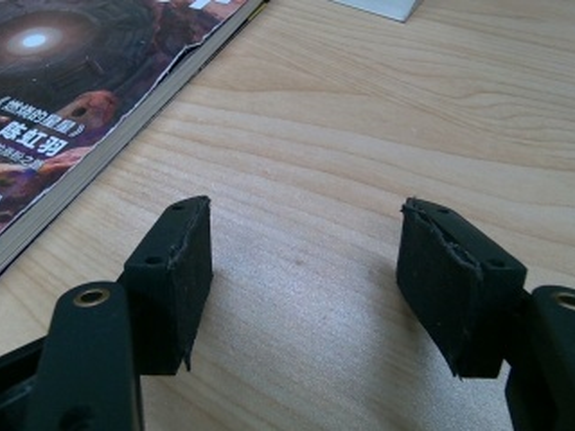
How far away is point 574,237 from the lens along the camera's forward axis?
119 millimetres

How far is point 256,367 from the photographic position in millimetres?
94

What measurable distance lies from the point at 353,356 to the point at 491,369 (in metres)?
0.03

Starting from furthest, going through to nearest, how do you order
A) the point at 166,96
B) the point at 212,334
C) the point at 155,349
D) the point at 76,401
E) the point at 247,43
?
the point at 247,43
the point at 166,96
the point at 212,334
the point at 155,349
the point at 76,401

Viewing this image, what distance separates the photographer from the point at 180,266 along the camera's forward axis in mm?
69

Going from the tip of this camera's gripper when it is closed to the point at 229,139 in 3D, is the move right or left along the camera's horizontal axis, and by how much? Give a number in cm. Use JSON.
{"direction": "left", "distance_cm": 2.6}

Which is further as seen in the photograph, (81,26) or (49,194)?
(81,26)

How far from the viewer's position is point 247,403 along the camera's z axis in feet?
0.29

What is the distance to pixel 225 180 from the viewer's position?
0.13m

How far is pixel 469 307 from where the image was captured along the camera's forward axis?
0.223 feet

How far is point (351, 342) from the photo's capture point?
9.8 cm

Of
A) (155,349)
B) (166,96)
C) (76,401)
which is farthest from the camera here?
(166,96)

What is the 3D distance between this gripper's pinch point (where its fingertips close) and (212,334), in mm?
37

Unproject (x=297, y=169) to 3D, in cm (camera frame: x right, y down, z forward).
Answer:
(0.3, -1.5, 13.0)

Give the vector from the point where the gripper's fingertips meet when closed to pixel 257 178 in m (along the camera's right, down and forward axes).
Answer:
(-0.015, -0.018, 0.015)

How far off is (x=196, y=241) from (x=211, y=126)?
0.233 feet

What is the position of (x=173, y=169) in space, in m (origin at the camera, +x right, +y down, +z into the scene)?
(-0.038, -0.015, 0.128)

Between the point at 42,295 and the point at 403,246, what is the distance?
9.4 cm

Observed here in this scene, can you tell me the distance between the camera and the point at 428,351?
0.321 feet

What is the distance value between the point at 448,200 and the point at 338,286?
0.157 ft

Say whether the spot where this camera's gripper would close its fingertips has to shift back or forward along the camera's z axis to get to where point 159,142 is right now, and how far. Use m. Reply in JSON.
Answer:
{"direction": "forward", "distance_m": 0.022}

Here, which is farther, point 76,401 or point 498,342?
point 498,342

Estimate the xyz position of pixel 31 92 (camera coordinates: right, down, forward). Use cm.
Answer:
(-9.2, -4.4, 13.5)

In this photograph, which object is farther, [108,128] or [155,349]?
[108,128]

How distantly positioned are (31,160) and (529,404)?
0.451 ft

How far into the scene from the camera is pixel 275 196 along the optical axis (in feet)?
0.41

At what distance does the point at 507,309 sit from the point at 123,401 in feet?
0.20
